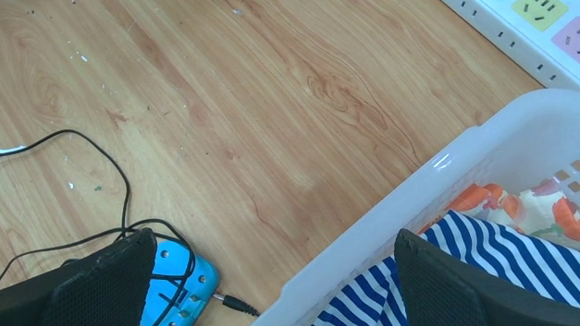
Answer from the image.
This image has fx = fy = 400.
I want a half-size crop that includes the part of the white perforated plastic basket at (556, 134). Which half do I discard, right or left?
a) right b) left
b
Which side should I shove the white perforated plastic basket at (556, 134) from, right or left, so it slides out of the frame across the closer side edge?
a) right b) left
b
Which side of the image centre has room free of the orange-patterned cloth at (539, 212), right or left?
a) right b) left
b
